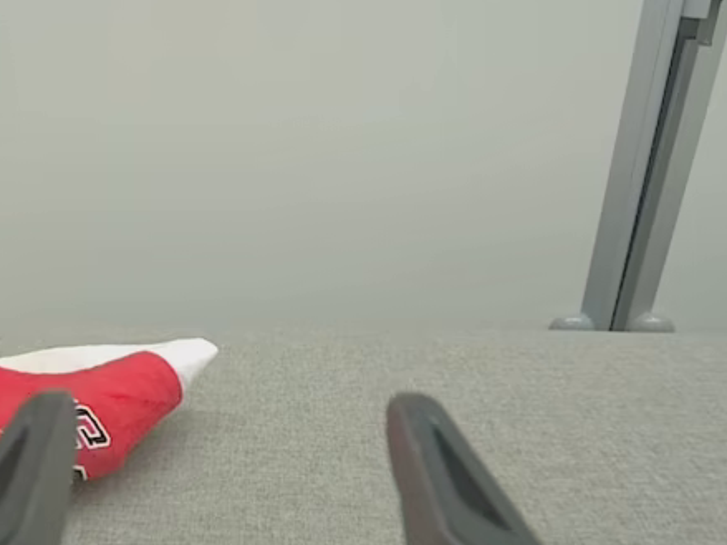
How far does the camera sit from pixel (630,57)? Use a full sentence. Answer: From where the picture was taken, pixel (630,57) is about 26.7 in away.
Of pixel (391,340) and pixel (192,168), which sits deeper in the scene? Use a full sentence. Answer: Measured from the camera, the farther of pixel (391,340) and pixel (192,168) is pixel (192,168).
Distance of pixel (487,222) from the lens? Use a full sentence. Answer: From the lens, pixel (487,222) is about 28.5 in away.
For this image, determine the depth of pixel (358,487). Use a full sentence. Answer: From where the picture was taken, pixel (358,487) is about 11.6 in away.
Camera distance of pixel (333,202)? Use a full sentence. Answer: The estimated depth of pixel (333,202) from the camera is 28.0 in.
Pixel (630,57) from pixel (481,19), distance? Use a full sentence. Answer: The actual distance between pixel (630,57) and pixel (481,19) is close to 4.8 in.
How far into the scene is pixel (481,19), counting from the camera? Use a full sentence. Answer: Seen from the camera, pixel (481,19) lies at a depth of 26.0 in.
